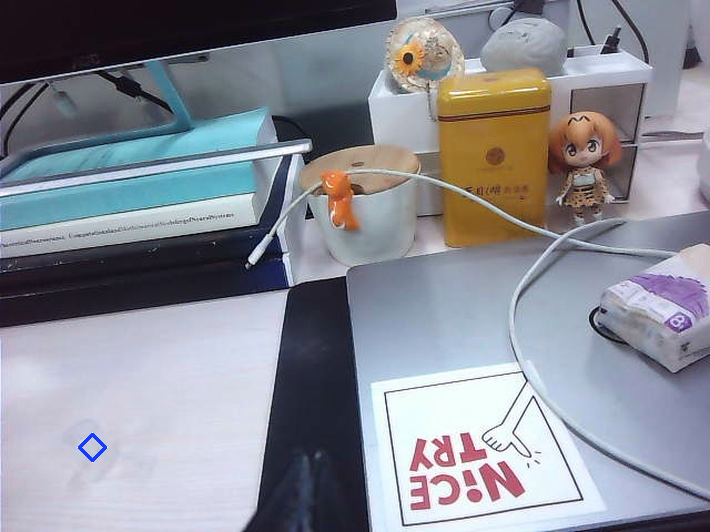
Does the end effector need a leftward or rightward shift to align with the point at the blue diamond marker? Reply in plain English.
Hmm, left.
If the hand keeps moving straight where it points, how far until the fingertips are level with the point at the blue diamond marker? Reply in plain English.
The point at the blue diamond marker is 14.0 cm ahead.
